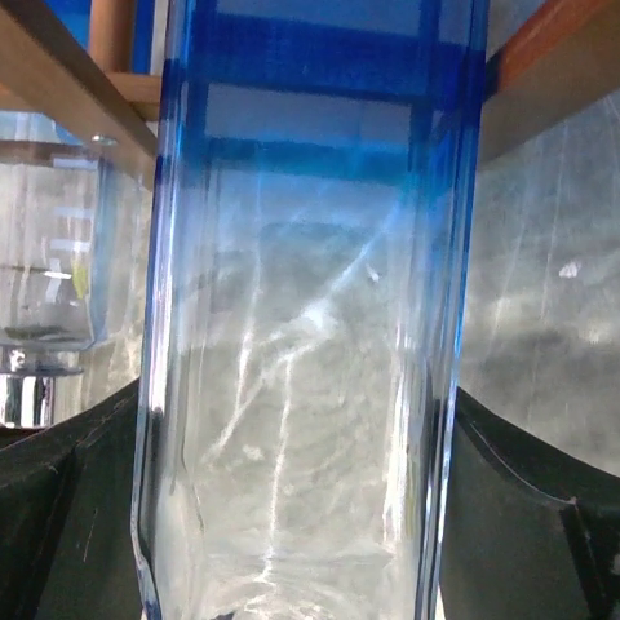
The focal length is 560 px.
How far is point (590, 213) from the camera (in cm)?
15.5
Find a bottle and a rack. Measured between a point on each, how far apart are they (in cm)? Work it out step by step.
Bottle: pixel (323, 91), depth ≈ 10.1 cm
Rack: pixel (589, 44), depth ≈ 8.2 cm
Gap across the image ≈ 3.9 cm
Depth gap = 10.1 - 8.2 = 1.9 cm
Total distance = √(gap across the image² + depth gap²) = √(3.9² + 1.9²) = 4.3 cm
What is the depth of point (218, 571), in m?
0.10
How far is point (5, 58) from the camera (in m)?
0.11
